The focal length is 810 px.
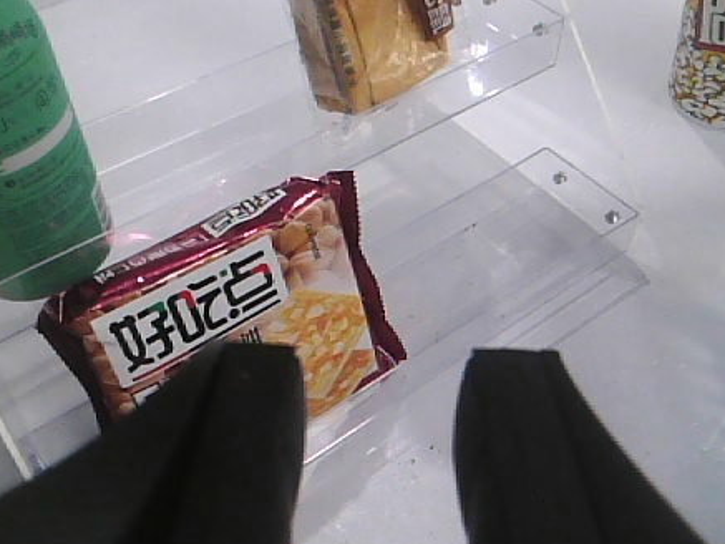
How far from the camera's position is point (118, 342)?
12.95 inches

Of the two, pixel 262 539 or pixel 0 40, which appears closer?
pixel 262 539

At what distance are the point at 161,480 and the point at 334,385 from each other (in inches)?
12.79

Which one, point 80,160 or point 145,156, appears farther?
point 145,156

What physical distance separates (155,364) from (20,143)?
101 millimetres

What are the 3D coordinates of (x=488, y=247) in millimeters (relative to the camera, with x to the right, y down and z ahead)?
(79, -15, 506)

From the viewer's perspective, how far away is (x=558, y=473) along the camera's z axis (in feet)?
0.287

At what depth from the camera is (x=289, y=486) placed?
0.092 metres

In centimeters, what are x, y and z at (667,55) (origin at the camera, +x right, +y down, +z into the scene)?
(24.2, -17.1, 63.0)

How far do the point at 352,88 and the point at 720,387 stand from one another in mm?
250

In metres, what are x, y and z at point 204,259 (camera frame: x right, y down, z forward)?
(-0.065, -0.005, 0.338)

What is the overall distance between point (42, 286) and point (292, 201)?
108mm

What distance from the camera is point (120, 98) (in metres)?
0.620

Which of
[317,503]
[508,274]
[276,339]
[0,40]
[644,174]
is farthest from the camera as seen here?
[644,174]

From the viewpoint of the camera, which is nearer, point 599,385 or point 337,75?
point 337,75

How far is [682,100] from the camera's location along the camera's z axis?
57.9cm

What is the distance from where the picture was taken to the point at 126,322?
328 mm

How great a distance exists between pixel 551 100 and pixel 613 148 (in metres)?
0.067

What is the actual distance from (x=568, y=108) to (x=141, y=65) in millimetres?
336

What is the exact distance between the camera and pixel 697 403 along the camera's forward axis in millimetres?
429

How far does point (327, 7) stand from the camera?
0.382 m

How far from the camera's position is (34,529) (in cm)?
7.3

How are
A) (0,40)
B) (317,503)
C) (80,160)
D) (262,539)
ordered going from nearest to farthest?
(262,539) < (0,40) < (80,160) < (317,503)
